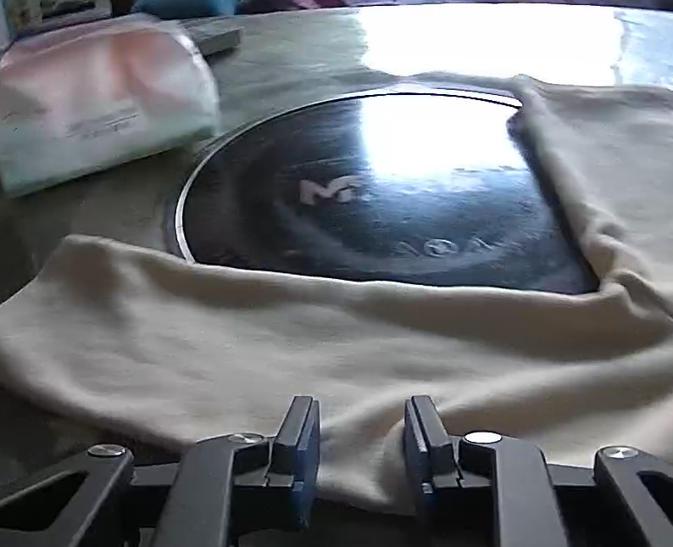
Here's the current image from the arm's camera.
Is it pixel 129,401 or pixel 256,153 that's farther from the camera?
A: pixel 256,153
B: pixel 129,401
A: pixel 256,153
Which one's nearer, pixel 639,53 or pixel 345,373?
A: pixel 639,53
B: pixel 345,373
B: pixel 345,373
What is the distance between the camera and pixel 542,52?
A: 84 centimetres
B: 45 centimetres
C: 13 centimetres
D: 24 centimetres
B: 45 centimetres
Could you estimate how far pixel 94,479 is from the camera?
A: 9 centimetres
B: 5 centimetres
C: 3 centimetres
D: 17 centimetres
A: 9 centimetres
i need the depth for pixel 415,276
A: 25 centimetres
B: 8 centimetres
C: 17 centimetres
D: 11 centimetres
A: 25 centimetres
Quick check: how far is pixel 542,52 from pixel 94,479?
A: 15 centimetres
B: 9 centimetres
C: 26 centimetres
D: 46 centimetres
D: 46 centimetres
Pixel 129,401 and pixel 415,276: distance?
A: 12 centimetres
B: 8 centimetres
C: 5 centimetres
A: 12 centimetres
